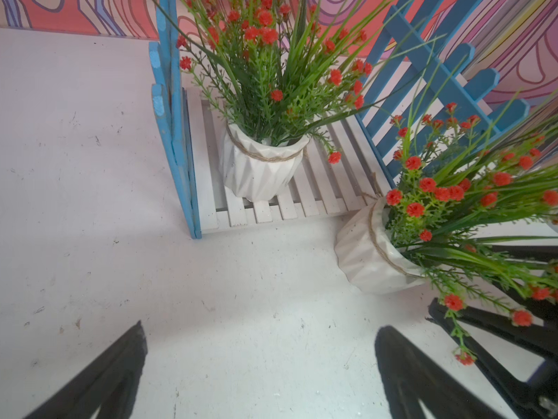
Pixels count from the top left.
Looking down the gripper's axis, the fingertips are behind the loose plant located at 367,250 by 13 cm.
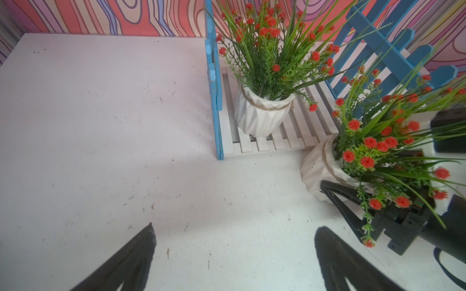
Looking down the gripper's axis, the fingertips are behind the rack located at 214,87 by 10 cm.
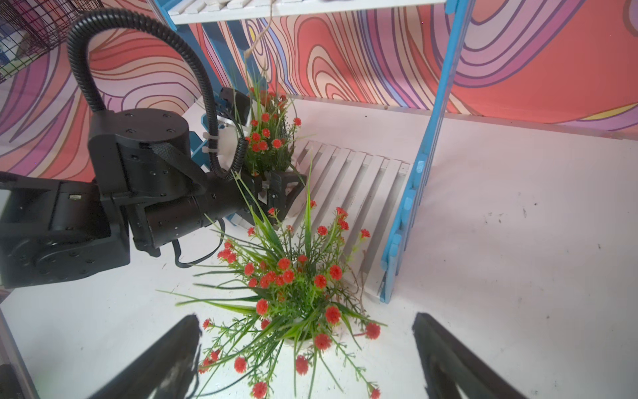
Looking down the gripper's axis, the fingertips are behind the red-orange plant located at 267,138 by 23 cm.
